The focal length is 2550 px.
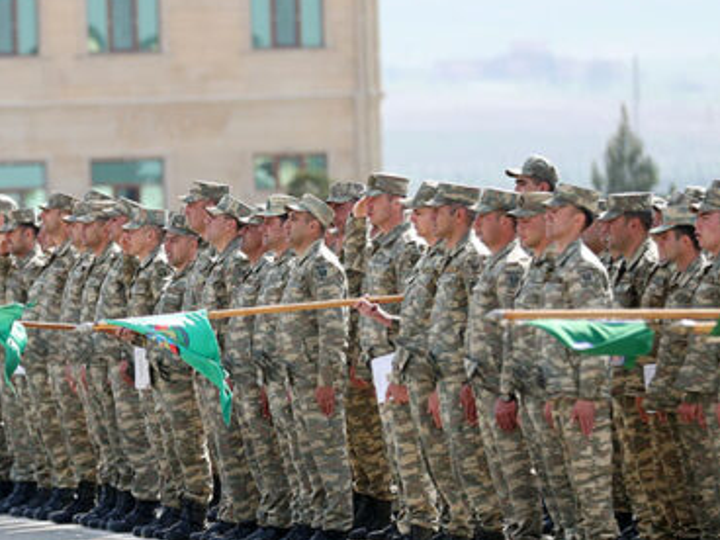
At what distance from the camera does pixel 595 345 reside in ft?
38.0

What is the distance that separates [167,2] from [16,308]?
32420 millimetres

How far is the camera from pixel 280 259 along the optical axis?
48.6 feet

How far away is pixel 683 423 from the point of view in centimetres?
1279

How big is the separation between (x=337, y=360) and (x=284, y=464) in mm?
892

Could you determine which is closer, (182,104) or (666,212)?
(666,212)

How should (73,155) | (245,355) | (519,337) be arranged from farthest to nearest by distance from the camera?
(73,155) → (245,355) → (519,337)

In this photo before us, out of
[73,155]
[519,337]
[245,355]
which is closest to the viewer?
[519,337]

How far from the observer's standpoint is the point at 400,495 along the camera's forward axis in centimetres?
1389

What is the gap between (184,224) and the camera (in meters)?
16.2

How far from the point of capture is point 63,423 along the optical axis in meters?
17.4

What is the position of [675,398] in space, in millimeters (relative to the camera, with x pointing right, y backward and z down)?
(1575, -12819, 640)

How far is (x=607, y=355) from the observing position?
38.8 feet

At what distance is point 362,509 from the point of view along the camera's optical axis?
51.6ft

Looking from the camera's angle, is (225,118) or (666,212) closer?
(666,212)

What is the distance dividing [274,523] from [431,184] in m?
2.62

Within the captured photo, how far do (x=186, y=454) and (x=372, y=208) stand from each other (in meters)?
2.28

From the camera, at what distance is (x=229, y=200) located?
51.5ft

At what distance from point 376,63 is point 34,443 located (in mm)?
32684

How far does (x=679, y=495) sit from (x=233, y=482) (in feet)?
10.5

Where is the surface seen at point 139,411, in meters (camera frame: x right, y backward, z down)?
(-1.42, -16.45, 0.92)

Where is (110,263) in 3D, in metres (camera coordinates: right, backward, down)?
(-1.66, -16.90, -0.05)

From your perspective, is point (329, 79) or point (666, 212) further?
point (329, 79)
